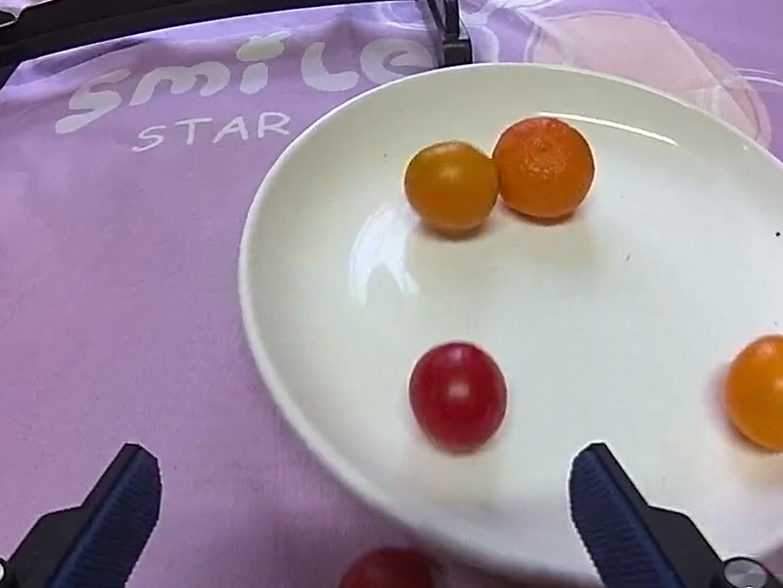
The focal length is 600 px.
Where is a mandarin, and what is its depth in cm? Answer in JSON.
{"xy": [543, 168], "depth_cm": 23.2}
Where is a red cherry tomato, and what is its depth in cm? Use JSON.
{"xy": [458, 397], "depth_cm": 17.1}
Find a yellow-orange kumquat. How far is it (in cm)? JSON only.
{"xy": [451, 188], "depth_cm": 22.9}
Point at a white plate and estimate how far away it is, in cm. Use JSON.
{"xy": [542, 467], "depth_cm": 18.0}
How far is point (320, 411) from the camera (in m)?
0.18
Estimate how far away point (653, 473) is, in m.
0.17
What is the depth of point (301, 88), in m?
0.32
